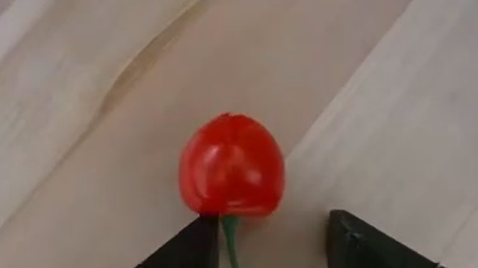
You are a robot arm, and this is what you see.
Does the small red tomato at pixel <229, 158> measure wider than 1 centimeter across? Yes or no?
yes

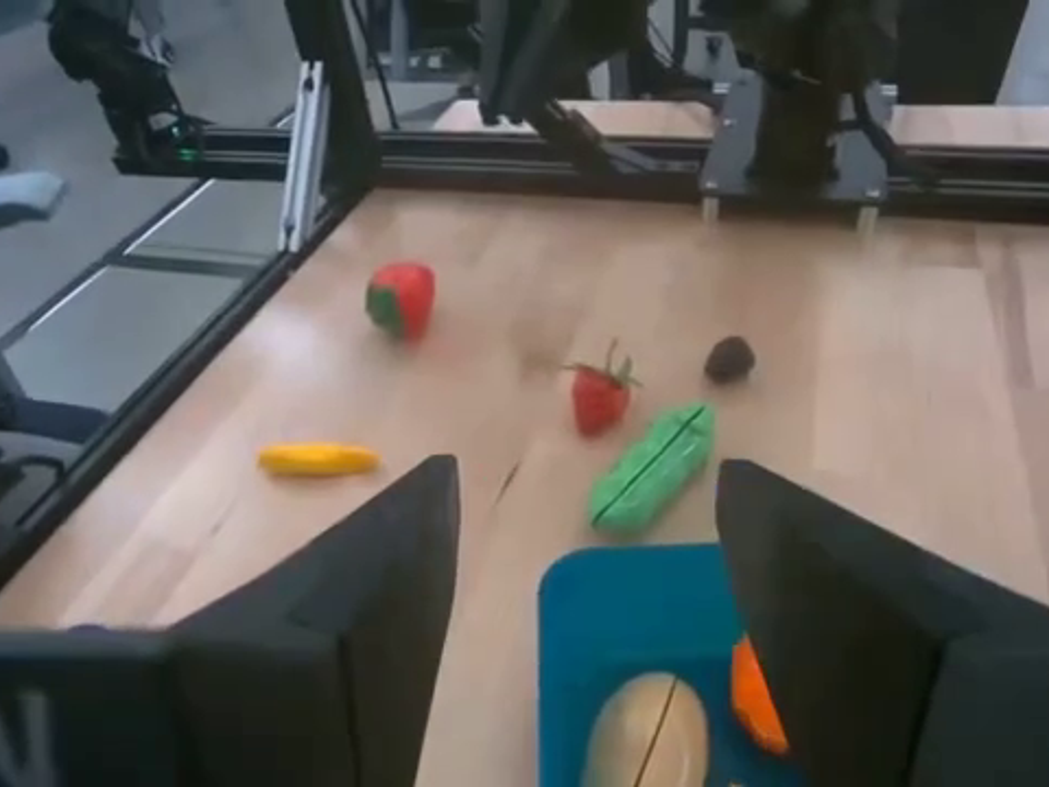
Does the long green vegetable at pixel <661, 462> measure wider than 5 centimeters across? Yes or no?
no

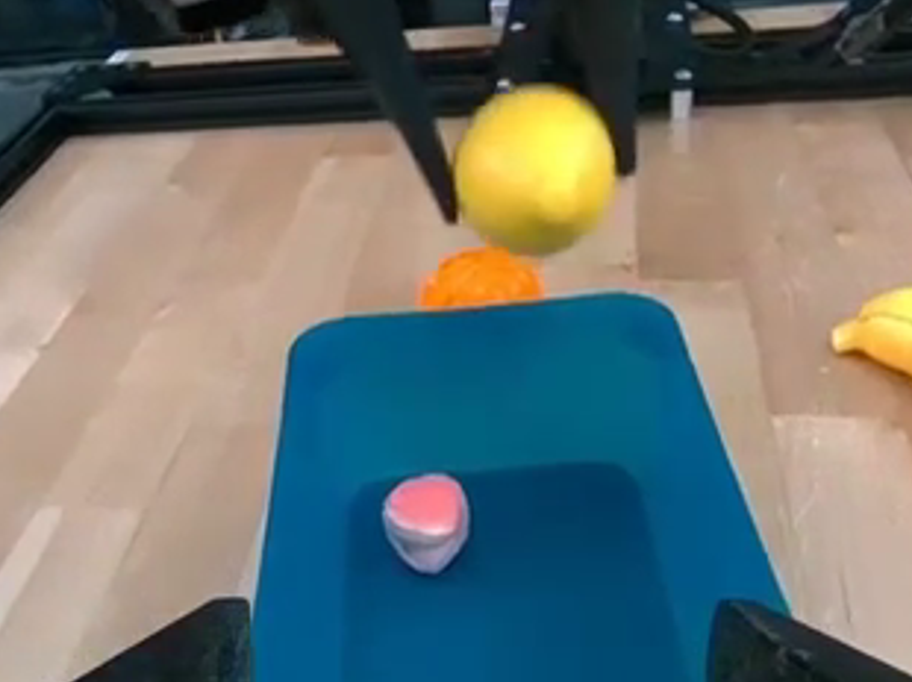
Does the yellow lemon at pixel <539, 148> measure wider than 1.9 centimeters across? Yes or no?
yes

